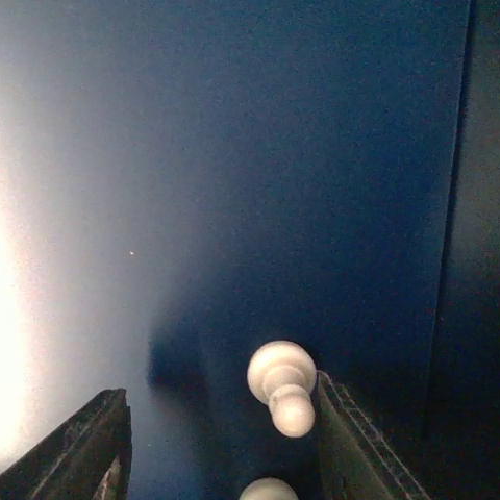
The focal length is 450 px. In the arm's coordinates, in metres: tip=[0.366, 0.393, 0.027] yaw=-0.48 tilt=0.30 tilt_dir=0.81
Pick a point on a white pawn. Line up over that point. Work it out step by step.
White pawn: pixel (282, 365)
Spot straight below the gripper: (230, 386)
Error right in the picture: about 0.011 m
Error up in the picture: about 0.008 m
Picture right, in the arm's axes = (cos(yaw), sin(yaw)) = (cos(-0.48), sin(-0.48)) = (0.887, -0.462)
Picture up, in the arm's axes = (-sin(yaw), cos(yaw)) = (0.462, 0.887)
Move = error right * picture right + error up * picture up = 0.011 * (0.887, -0.462) + 0.008 * (0.462, 0.887) = (0.013, 0.002) m
New position = tip + move = (0.366, 0.393) + (0.013, 0.002) = (0.379, 0.395) m
Length of the move = sqrt(0.013^2 + 0.002^2) = 0.013 m
Lined up to begin with (within 0.02 m)? 0.013 < 0.02, so yes
